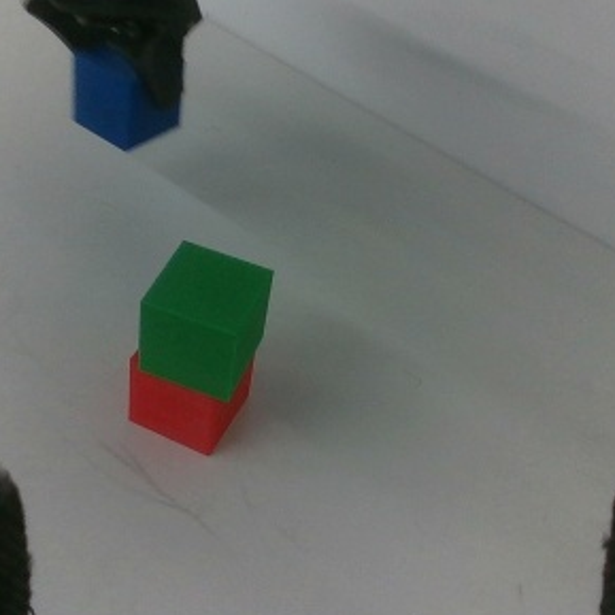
Q1. If you counted objects on each side of the photo's vertical midline, which side's count, right or left, would include the blue cube located at column 115, row 111? Format: JSON
A1. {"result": "left"}

Q2. To slide the red cube located at column 173, row 409 away from the centre of the photo, which side of it should you push on, left or right? Format: JSON
A2. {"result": "right"}

Q3. A horizontal line sweeps up the photo from the bottom edge. Which of the red cube located at column 173, row 409 or the green cube located at column 207, row 301 does it touch first? Format: JSON
A3. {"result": "the red cube"}

